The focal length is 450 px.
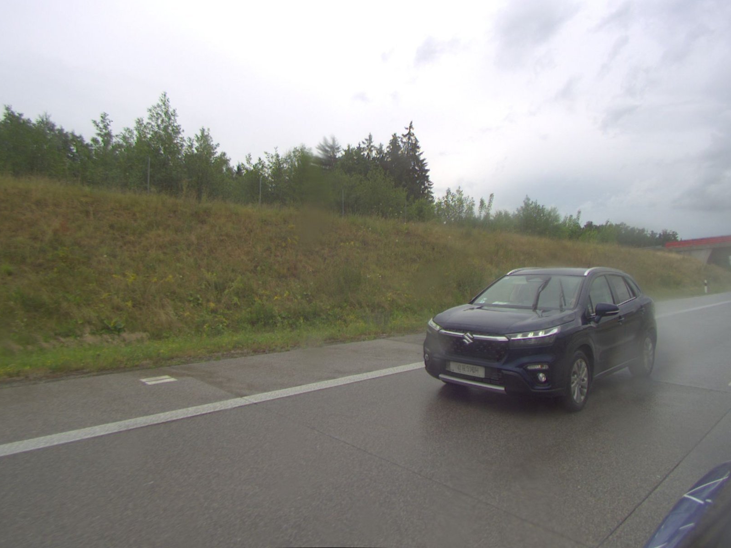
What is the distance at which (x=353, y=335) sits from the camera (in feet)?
35.3

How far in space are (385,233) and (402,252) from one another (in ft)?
5.72

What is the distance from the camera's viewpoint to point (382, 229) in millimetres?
23587

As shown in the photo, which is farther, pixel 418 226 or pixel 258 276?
pixel 418 226

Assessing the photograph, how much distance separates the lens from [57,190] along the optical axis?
13.8 metres

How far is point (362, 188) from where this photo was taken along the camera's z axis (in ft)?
82.2

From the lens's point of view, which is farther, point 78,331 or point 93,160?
point 93,160

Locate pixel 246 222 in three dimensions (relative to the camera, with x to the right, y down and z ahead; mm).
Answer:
(-4724, -1980, 17629)

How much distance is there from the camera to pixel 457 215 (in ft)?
114

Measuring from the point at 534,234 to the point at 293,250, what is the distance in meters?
26.3

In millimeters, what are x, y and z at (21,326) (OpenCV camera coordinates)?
(-7203, 1067, 9027)

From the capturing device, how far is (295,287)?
590 inches

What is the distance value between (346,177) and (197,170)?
891cm

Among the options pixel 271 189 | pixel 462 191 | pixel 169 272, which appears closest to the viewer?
pixel 169 272

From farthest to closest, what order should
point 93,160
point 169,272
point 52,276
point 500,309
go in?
point 93,160, point 169,272, point 52,276, point 500,309

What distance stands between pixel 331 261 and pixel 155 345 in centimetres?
962

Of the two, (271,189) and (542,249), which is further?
(542,249)

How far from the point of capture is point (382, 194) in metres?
28.1

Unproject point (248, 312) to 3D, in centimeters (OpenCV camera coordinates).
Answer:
(-335, 106, 1279)

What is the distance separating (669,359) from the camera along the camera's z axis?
7.98m

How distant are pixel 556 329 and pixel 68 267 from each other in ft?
37.9

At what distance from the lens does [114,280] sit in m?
11.4

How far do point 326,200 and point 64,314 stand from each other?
15601 millimetres
